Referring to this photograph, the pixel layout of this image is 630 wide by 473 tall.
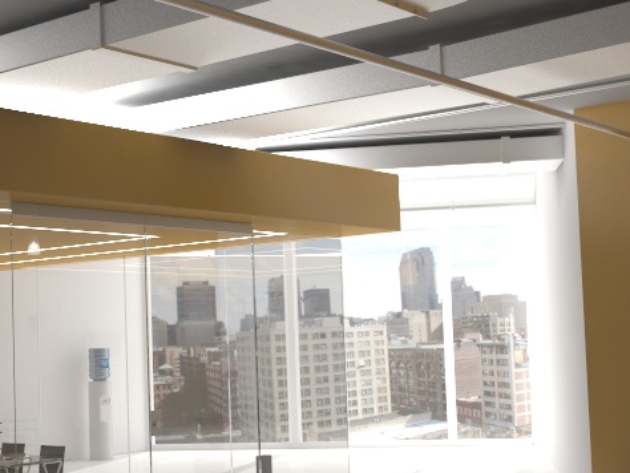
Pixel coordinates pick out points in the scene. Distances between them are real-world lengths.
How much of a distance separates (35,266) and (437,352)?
1227cm

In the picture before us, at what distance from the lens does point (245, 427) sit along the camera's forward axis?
41.7 feet

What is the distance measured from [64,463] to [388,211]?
219 inches

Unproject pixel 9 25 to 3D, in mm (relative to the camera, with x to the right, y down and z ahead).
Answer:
(-2391, -1655, 9126)

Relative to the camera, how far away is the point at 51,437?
34.3ft

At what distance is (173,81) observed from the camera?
11.3m

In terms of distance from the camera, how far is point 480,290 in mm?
21665

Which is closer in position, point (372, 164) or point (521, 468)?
point (372, 164)

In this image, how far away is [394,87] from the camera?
9.95 m

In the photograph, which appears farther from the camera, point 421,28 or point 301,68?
point 301,68

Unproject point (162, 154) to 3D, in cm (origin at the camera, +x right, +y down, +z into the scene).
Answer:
(-146, -78, 1125)

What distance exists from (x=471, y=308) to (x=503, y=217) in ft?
5.77

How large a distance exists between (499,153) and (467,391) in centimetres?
765

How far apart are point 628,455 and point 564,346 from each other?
274 cm

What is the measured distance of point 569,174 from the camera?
14.3 metres

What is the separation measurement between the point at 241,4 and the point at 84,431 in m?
4.89

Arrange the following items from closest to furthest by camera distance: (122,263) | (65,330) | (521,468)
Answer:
(65,330) → (122,263) → (521,468)

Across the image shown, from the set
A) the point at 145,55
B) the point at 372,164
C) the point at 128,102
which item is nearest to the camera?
the point at 145,55

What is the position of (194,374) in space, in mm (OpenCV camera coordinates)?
(-1245, 1424, 12111)

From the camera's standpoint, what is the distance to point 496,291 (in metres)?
21.6

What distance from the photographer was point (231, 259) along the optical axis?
41.8ft

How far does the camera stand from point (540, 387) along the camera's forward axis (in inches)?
771

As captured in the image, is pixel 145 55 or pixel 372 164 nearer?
pixel 145 55
